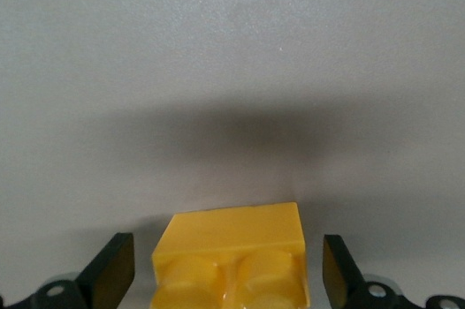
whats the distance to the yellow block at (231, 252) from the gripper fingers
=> 0.031 m
